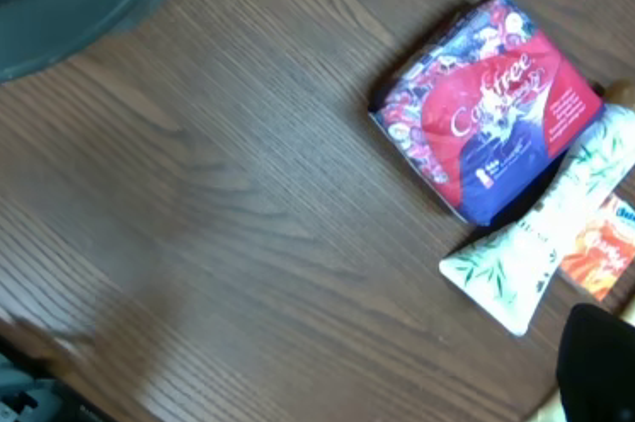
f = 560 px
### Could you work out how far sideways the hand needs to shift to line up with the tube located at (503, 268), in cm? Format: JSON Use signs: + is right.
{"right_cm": 17.7}

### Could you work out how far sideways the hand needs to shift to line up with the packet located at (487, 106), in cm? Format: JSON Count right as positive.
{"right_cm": 15.5}

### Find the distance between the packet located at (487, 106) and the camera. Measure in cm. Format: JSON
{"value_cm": 37.9}

